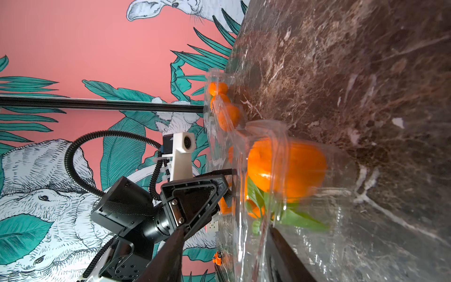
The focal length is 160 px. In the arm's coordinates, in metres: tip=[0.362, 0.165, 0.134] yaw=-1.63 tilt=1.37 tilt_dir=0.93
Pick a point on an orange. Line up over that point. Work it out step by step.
Orange: pixel (221, 89)
Spot straight below the gripper: (377, 219)
Error right in the image ~ -0.328 m
Error up in the image ~ 0.236 m
Image right, in the arm's axes = (cos(yaw), sin(yaw)) = (cos(-1.63), sin(-1.63)) = (-0.059, -0.998)
Image up, in the arm's axes = (-sin(yaw), cos(yaw)) = (0.998, -0.059)
Move = error right * image right + error up * image up = -0.328 * (-0.059, -0.998) + 0.236 * (0.998, -0.059) = (0.255, 0.313) m
New position = tip + move = (0.362, 0.165) + (0.255, 0.313) = (0.617, 0.478) m
Length of the move = sqrt(0.255**2 + 0.313**2) = 0.404 m
Lined up before the move (within 0.02 m)? 0.404 >= 0.02, so no
